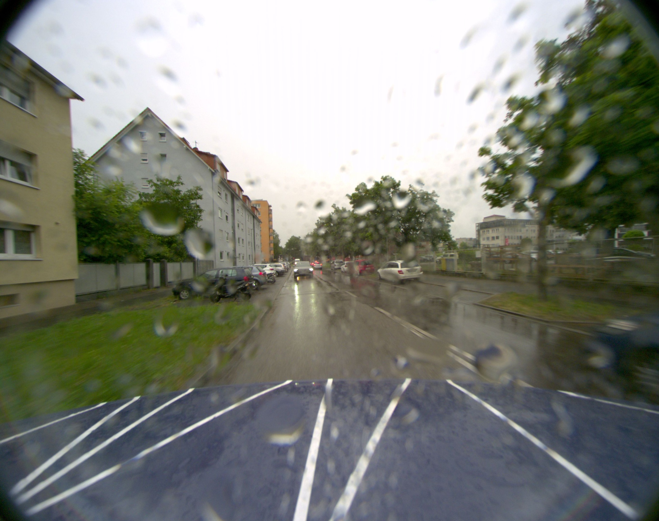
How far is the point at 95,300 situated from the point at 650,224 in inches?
951

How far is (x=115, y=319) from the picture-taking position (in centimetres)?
669

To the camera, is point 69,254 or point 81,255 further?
point 81,255

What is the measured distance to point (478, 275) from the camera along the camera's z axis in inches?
565

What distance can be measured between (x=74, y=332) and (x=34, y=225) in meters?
6.06

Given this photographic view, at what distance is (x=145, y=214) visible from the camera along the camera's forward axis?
1289cm

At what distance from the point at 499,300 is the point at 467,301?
1.02 m

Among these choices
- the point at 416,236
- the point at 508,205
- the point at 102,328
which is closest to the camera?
the point at 102,328

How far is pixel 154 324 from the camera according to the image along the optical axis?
19.1 feet

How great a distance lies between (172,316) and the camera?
683cm

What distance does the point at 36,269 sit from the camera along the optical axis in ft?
27.7

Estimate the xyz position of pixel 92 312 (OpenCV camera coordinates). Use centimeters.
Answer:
(-899, 184, 871)

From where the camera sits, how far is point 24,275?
8.04 meters

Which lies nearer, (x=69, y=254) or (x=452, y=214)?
(x=69, y=254)

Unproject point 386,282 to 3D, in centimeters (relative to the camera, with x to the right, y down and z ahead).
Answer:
(405, 138, 1683)

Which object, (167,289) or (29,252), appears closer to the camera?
(29,252)

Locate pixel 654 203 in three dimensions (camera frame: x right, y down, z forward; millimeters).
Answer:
(12614, -2309, 9022)

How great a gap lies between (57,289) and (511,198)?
17044mm

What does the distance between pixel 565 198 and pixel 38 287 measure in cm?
1761

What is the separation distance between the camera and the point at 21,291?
8040mm

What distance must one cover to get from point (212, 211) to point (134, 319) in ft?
75.5

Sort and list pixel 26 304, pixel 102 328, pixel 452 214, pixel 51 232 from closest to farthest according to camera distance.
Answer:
pixel 102 328, pixel 26 304, pixel 51 232, pixel 452 214

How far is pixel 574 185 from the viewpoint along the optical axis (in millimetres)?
5581
